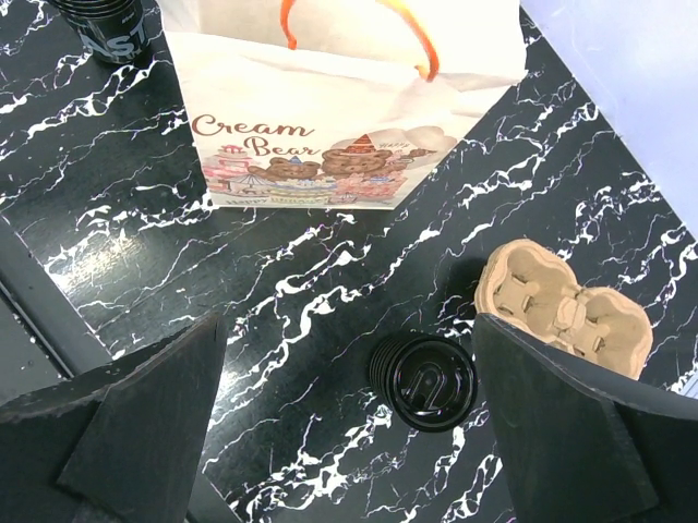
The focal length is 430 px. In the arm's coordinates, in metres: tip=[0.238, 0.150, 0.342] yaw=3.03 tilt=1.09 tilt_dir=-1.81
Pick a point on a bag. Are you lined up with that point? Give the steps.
Bag: at (333, 122)
Going straight down, the gripper lands at: (278, 344)
Offset right in the image ≈ 0.017 m
Offset up in the image ≈ 0.145 m
Image right, in the arm's axes = (cos(yaw), sin(yaw)) = (cos(3.03), sin(3.03)) = (-0.994, 0.111)
Image up, in the arm's axes = (-sin(yaw), cos(yaw)) = (-0.111, -0.994)
Move = offset right * image right + offset up * image up = 0.017 * (-0.994, 0.111) + 0.145 * (-0.111, -0.994) = (-0.033, -0.142) m
Target = tip + move = (0.238, 0.150) + (-0.033, -0.142) = (0.205, 0.008) m
Length of the move = sqrt((-0.033)^2 + (-0.142)^2) = 0.146 m
Lined up (within 0.02 m)? 0.146 >= 0.02, so no
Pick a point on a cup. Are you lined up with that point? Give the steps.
Cup: at (107, 26)
Going straight down, the gripper lands at: (278, 344)
Offset right in the image ≈ -0.176 m
Offset up in the image ≈ 0.292 m
Image right, in the arm's axes = (cos(yaw), sin(yaw)) = (cos(3.03), sin(3.03)) = (-0.994, 0.111)
Image up, in the arm's axes = (-sin(yaw), cos(yaw)) = (-0.111, -0.994)
Move = offset right * image right + offset up * image up = -0.176 * (-0.994, 0.111) + 0.292 * (-0.111, -0.994) = (0.143, -0.310) m
Target = tip + move = (0.238, 0.150) + (0.143, -0.310) = (0.381, -0.160) m
Length of the move = sqrt(0.143^2 + (-0.310)^2) = 0.341 m
Lined up (within 0.02 m)? 0.341 >= 0.02, so no
